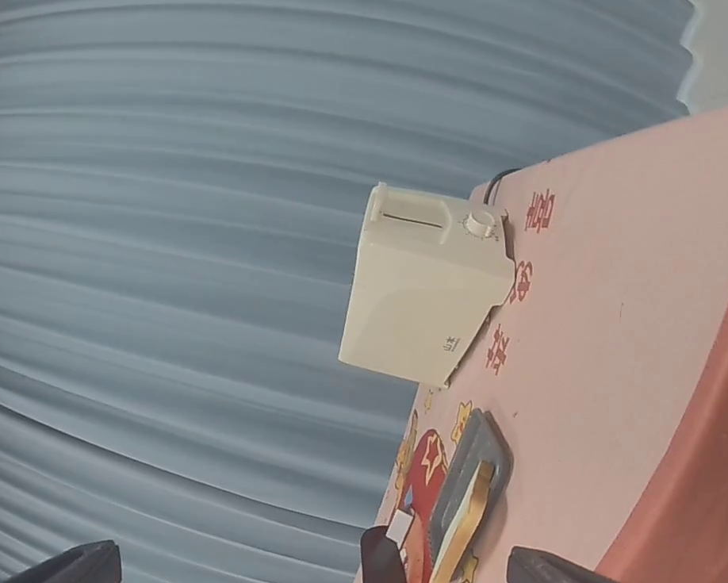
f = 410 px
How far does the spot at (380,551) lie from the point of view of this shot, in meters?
approximately 0.499 meters

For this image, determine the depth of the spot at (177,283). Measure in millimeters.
approximately 1198 millimeters

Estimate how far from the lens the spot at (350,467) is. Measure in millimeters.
approximately 1277 millimeters

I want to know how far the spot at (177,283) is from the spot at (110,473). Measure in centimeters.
approximately 84.3 centimeters

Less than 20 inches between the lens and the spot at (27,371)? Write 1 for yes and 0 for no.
0

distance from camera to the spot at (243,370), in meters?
approximately 1.235 meters

